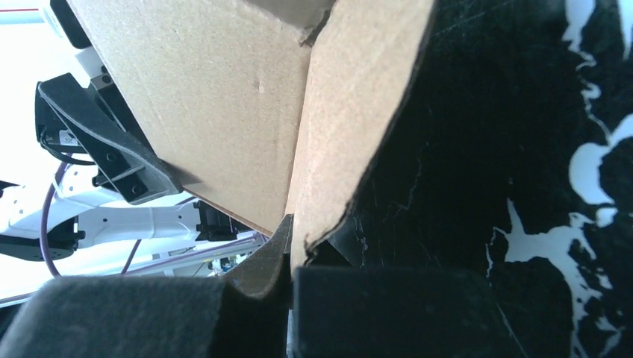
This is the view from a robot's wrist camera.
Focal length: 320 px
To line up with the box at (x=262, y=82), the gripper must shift left.
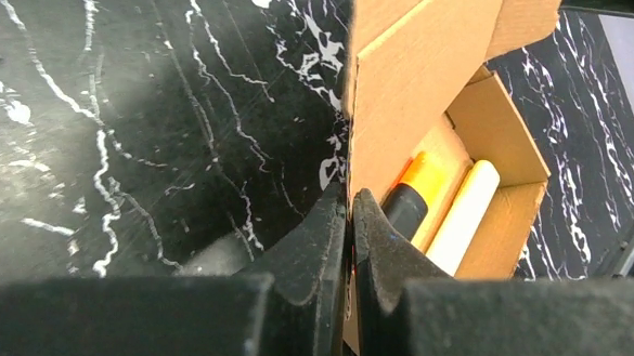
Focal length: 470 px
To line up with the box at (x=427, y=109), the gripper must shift right.
